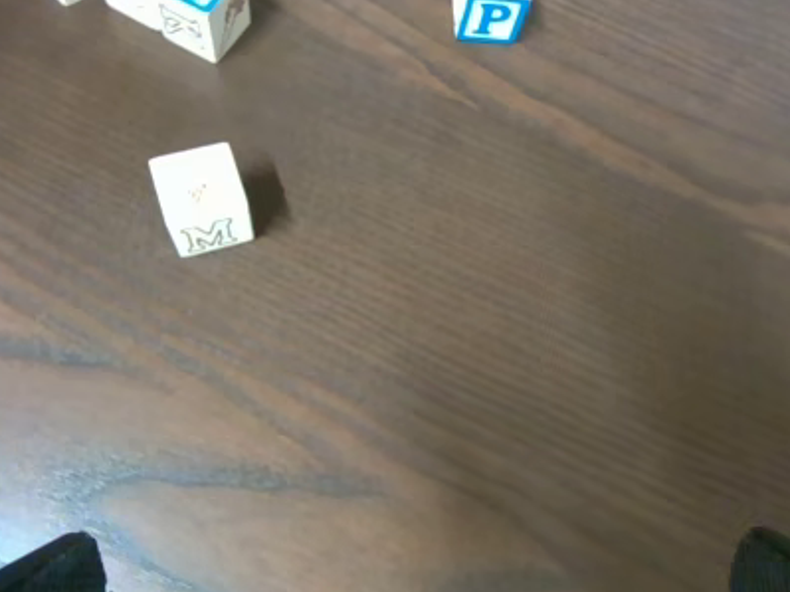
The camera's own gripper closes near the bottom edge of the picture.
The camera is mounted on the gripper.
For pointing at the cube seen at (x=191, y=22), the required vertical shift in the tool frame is up.
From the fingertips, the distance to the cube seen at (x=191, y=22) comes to 262 mm.
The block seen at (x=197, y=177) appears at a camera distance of 239 mm.
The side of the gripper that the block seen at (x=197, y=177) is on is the left.
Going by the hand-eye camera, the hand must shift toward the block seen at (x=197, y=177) up.
